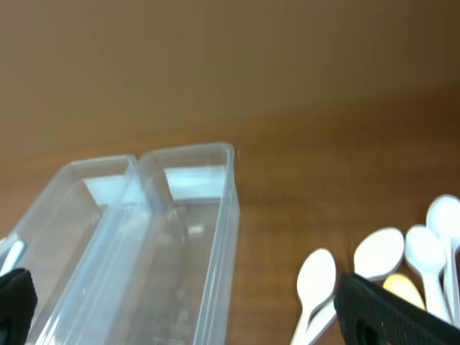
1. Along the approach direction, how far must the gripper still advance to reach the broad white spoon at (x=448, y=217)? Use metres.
0.20 meters
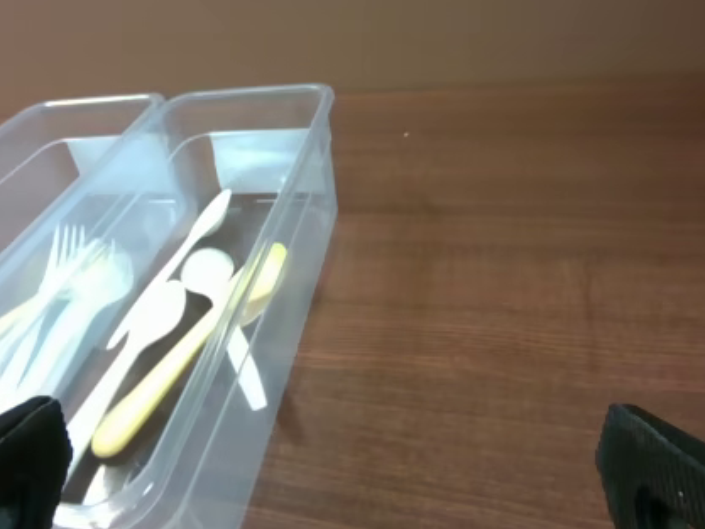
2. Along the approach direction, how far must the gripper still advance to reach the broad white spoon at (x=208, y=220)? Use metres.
0.33 meters
